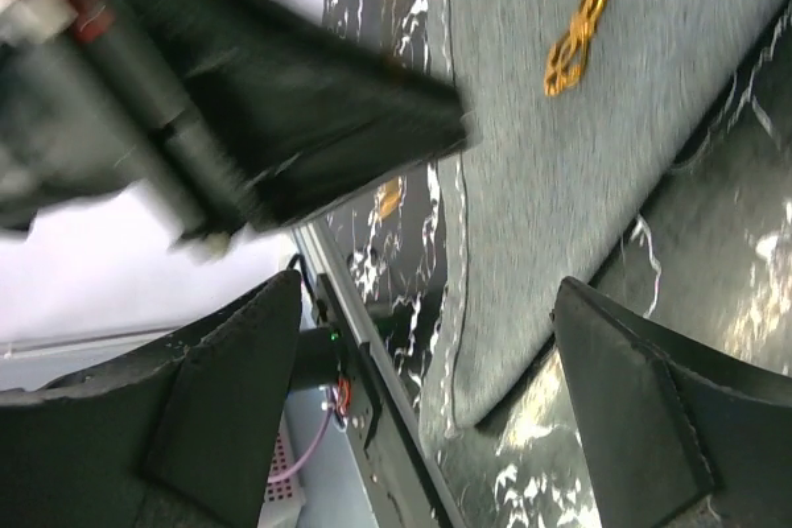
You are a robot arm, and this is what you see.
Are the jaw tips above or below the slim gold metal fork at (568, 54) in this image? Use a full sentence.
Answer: In the image, the jaw tips are below the slim gold metal fork at (568, 54).
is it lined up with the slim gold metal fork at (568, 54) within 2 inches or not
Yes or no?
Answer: No.
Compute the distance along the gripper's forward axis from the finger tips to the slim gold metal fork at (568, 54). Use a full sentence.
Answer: Depth-wise, along the approach, the slim gold metal fork at (568, 54) lies in front of the fingers by 13.2 centimeters.
